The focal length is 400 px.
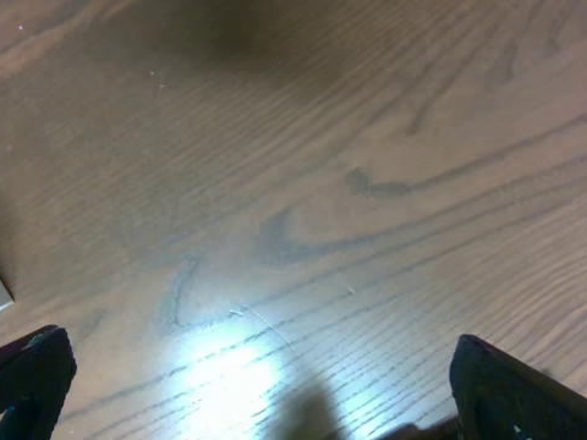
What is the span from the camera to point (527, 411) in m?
0.073

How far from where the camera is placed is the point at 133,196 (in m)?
0.277

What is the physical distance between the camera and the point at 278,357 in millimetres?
294

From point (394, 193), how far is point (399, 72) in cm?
8.4

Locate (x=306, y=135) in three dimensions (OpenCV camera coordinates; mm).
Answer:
(8, -60, 282)

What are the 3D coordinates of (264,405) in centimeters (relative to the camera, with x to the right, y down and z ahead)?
(-2.2, 13.9, 29.7)

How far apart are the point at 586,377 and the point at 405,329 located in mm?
138

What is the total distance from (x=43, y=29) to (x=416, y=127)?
0.895ft

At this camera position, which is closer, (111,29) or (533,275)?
(111,29)

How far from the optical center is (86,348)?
284mm

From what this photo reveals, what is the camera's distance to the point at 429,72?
28.4 centimetres

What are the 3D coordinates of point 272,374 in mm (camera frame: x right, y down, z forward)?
(-16, 115, 295)

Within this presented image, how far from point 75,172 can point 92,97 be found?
56mm

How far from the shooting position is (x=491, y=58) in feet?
0.940

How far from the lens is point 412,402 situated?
1.000 ft

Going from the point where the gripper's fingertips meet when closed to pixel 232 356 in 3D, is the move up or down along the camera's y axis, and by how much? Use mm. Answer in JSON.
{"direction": "down", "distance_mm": 67}

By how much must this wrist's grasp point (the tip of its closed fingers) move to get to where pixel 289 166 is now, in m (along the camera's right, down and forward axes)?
(0.006, -0.072, 0.189)

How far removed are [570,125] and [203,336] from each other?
30.1 cm

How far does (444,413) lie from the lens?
30.7 cm

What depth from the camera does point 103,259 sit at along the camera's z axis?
279 mm

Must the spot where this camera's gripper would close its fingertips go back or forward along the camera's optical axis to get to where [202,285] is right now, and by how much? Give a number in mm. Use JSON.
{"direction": "forward", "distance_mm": 191}

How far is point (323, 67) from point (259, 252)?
0.138 meters

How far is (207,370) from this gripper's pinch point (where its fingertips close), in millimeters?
219

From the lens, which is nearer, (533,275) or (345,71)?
(345,71)
